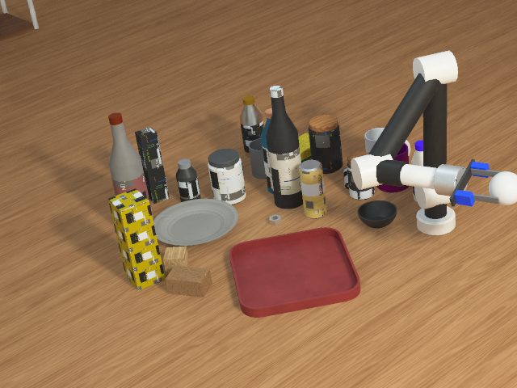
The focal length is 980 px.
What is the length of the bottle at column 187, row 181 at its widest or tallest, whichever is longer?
0.1 metres, roughly.
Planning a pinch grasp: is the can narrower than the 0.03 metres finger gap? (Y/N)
N
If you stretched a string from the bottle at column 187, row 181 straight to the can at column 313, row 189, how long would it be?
Close to 0.3 metres.
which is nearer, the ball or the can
The ball, by the look of it.
